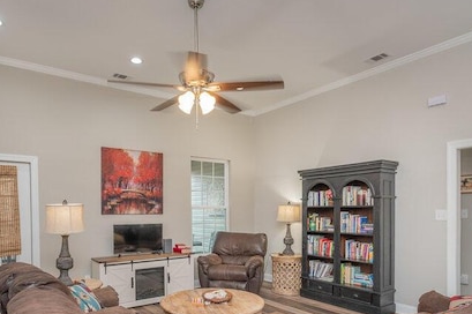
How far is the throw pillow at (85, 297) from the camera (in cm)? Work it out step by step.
Opposite edges: (76, 283), (94, 311)
Physical size ≈ 26.5 cm
Size in pixels = √((94 − 76)² + (311 − 283)²) = 33 px
Focal length ≈ 350 px
Distance from the camera = focal length × physical size ÷ size in pixels = 350 × 26.5 ÷ 33 = 281.1 cm
